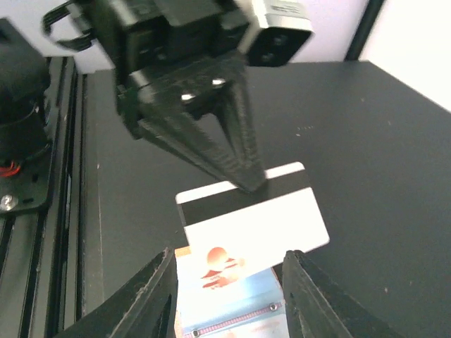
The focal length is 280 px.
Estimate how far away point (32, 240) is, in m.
0.271
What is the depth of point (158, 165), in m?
0.369
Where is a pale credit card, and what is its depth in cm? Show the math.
Pixel: (242, 232)
Opposite edges: (233, 185), (262, 270)
Span in the image = sqrt((262 - 233)^2 + (270 - 185)^2) = 90 px
Physical span ≈ 5.0 cm
Depth = focal length * physical span / span in the image = 280 * 5.0 / 90 = 15.6 cm
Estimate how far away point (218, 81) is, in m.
0.153
